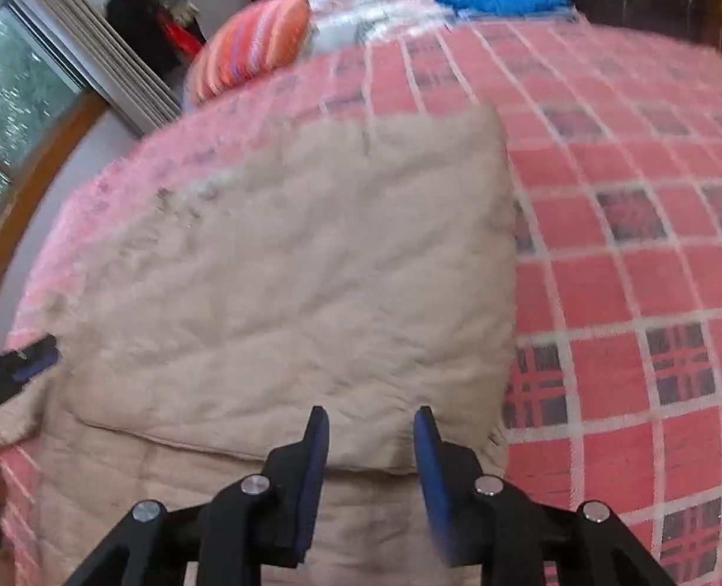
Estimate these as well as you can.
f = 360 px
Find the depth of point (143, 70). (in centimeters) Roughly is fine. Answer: 148 cm
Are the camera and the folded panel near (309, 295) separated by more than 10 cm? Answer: Yes
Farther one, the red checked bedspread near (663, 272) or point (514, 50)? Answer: Point (514, 50)
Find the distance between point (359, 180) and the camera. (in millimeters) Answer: 228 mm
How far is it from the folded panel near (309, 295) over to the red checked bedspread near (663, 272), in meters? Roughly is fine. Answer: 0.20 m
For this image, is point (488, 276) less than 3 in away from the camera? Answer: No
